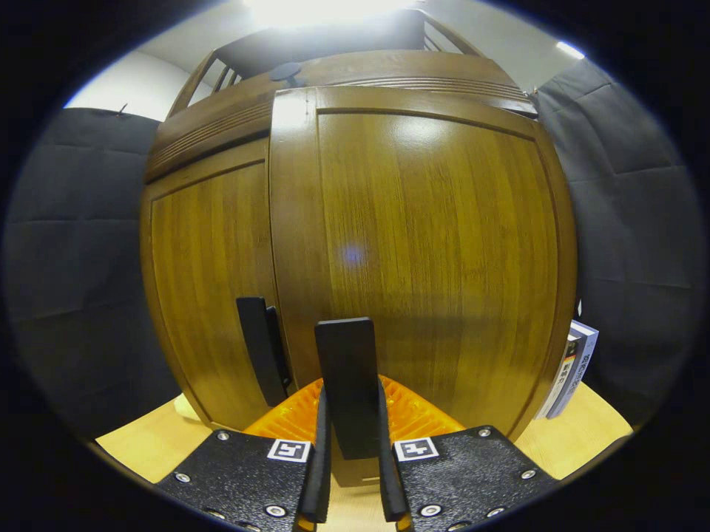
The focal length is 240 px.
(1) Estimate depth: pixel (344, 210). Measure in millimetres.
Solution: 166
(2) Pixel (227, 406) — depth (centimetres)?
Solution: 26.3
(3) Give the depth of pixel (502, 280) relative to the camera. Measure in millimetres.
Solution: 170
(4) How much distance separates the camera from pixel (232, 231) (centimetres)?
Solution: 22.6
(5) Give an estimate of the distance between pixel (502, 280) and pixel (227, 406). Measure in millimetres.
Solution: 400
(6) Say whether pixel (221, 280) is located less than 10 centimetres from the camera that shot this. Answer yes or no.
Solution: No.
